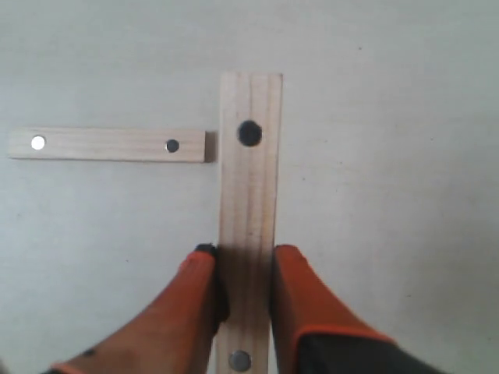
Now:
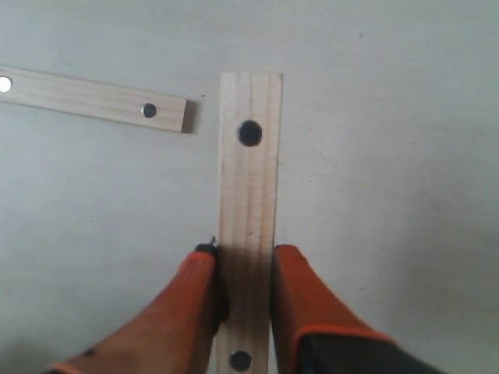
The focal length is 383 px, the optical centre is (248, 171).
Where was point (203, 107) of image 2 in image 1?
[221, 136]
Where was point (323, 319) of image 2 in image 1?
on the gripper
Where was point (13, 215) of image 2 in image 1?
[53, 265]
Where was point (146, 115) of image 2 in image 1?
[169, 151]
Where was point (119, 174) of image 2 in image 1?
[150, 210]
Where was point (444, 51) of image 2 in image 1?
[442, 50]
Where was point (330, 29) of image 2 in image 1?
[329, 48]
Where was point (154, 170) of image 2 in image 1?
[182, 202]
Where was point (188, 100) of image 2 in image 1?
[207, 131]
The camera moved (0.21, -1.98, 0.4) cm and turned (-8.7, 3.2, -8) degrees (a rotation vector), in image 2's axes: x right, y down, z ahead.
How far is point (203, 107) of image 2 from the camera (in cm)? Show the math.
Same point in image 1: (221, 136)
Lens distortion: small
With the camera's turn undone = (221, 136) rotated by (8.7, -3.2, 8) degrees = (208, 71)
Shift in y = 71 - 107 = -36 px
Pixels from centre = 71 - 171 = -100 px
Depth = (focal length × move down - pixels from centre × move ahead) / shift = (383 × (-1.98) - (-100) × 0.4) / (-36) = (-758.34 - (-40)) / (-36) = -718.34 / (-36) = 20.0 cm
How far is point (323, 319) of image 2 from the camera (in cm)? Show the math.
Same point in image 1: it moves with the camera, so can't triangulate
Depth by eye ≈ 7.0 cm
